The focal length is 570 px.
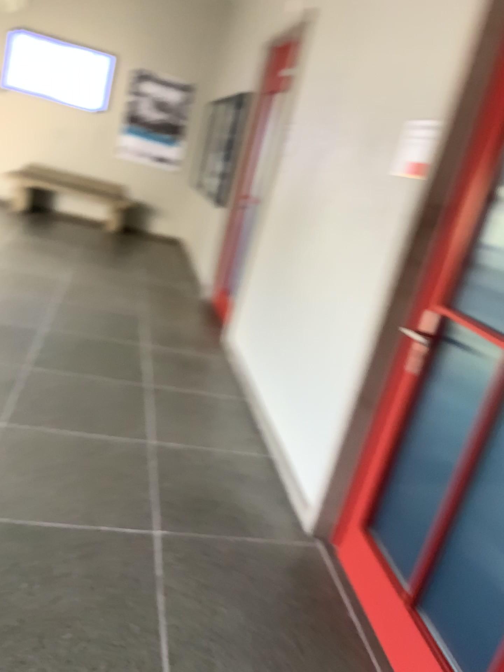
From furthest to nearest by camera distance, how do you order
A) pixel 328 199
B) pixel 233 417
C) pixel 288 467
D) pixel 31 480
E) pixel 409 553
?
1. pixel 233 417
2. pixel 328 199
3. pixel 288 467
4. pixel 409 553
5. pixel 31 480

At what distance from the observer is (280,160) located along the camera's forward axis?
166 inches

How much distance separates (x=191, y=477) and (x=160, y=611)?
0.80m

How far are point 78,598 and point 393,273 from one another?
1544 millimetres

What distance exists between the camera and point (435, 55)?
2.20m

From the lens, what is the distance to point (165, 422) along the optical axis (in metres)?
3.02

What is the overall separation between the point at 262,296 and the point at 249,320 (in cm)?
28

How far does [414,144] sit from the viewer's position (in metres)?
2.20

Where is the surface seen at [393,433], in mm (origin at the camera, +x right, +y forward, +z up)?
(526, 2119, -371)

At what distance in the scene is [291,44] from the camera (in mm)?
4344

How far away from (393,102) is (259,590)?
6.76 feet

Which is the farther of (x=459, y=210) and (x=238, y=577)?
(x=238, y=577)

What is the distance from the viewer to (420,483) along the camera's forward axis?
233cm

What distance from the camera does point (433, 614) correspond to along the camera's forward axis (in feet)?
5.67

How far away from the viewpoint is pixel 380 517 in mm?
2609

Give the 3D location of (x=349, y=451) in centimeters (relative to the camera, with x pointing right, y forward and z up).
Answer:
(39, 232, -48)

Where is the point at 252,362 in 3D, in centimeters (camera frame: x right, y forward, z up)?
(-1, 386, -19)

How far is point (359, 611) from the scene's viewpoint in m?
2.04

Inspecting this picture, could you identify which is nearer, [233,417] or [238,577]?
[238,577]

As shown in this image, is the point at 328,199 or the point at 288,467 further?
the point at 328,199

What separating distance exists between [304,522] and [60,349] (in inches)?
77.2

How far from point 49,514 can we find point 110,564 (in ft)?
1.09

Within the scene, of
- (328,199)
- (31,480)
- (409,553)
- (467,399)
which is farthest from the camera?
(328,199)
